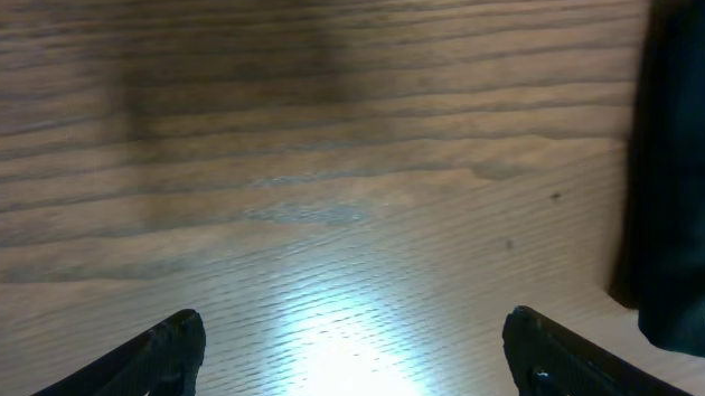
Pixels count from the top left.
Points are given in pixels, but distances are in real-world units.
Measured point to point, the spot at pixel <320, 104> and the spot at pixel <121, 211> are 3.8 in apart.
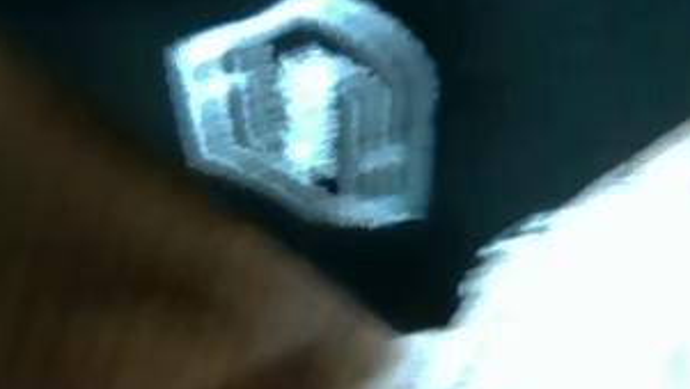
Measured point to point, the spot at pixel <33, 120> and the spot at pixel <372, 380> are 2.6 in apart.
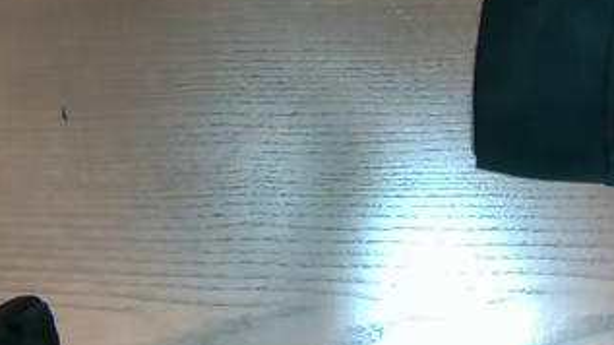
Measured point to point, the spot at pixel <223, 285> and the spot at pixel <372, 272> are 3.1 in apart.
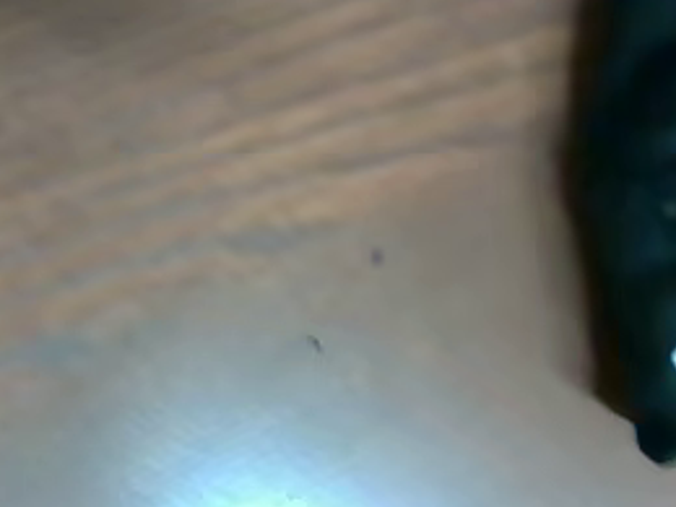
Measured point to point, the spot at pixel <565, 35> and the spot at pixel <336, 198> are 4.2 in apart.
